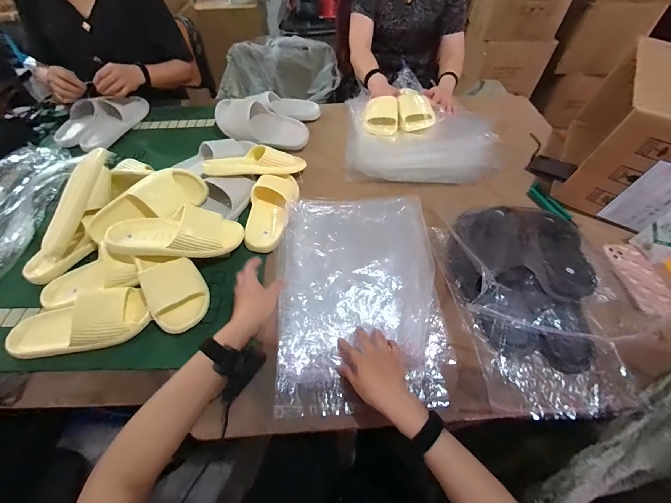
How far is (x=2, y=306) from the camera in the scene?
0.610m

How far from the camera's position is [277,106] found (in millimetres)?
898

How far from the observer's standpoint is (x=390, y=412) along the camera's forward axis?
0.407 m

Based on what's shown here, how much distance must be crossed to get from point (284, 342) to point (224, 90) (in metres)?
1.059

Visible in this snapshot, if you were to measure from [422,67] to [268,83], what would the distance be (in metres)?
0.620

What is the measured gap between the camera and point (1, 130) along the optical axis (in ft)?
2.840

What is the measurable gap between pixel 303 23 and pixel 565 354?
214.3 cm

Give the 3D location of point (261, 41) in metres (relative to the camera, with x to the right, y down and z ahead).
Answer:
(-0.290, -0.826, 1.164)

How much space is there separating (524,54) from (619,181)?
117.7 centimetres

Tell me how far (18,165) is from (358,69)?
1038 mm

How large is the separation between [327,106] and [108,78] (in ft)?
2.073

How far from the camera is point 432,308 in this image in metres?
0.555

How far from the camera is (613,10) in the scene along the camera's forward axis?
51.78 inches

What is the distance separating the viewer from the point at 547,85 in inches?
61.76

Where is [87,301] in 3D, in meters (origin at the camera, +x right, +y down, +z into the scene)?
(-0.449, 0.091, 0.534)

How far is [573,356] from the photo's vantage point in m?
0.491

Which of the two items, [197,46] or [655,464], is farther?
[197,46]

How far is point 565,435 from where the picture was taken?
479 mm

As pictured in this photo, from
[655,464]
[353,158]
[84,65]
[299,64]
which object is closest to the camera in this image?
[655,464]

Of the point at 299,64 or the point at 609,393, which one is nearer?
the point at 609,393

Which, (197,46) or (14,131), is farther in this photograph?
(197,46)

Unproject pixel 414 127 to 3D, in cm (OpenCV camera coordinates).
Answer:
(22.2, -34.7, 82.5)

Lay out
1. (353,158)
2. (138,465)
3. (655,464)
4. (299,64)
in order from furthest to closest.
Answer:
(299,64), (353,158), (655,464), (138,465)
